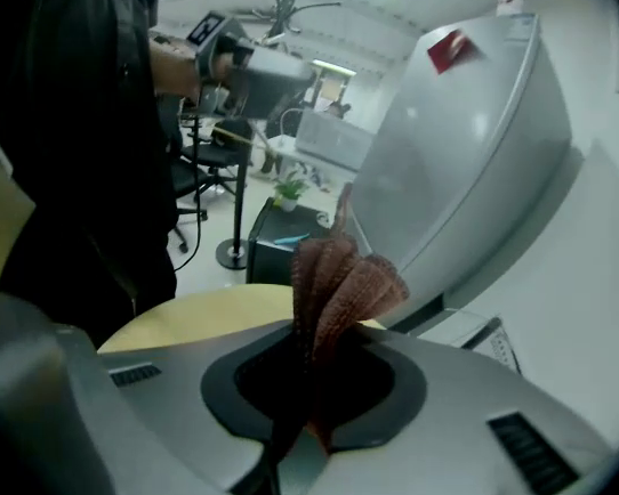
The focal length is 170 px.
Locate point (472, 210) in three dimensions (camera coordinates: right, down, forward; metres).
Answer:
(0.416, -0.088, 0.329)

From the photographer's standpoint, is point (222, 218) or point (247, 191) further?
point (247, 191)

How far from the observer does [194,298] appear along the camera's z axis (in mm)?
250

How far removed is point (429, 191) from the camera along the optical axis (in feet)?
1.185

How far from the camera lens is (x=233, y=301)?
0.892ft

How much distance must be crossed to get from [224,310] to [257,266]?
543 millimetres

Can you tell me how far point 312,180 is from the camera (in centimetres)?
258.8

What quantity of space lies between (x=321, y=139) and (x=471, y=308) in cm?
102.3

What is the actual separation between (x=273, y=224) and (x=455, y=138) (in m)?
0.756

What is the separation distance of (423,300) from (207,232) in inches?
58.36

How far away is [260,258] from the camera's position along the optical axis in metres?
0.754

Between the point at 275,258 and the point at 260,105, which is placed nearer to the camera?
the point at 260,105

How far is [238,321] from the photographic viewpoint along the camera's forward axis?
253 mm

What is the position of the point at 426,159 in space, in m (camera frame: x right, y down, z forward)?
(0.314, -0.234, 0.369)

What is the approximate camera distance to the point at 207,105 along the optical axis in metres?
0.153

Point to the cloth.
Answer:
(340, 280)

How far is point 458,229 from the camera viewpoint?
37.6cm
